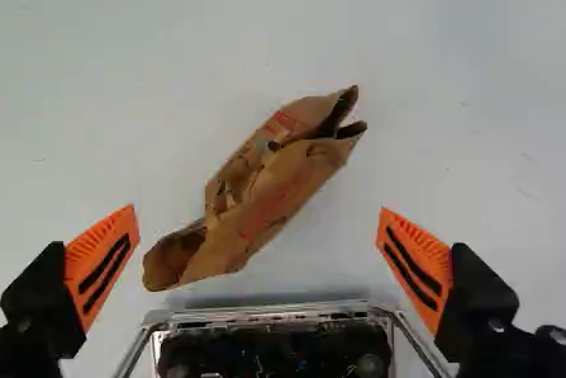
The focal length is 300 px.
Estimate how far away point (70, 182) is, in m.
0.72
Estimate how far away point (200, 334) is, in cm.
64.7
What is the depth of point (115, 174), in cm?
71.5
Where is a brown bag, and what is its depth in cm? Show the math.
Pixel: (291, 155)
Endpoints: (160, 290), (357, 89)
Span in the image = √((357 - 160)² + (290 - 89)²) = 281 px
Physical span ≈ 37.9 cm
Distance = focal length × physical span / span in the image = 300 × 37.9 / 281 = 40.5 cm
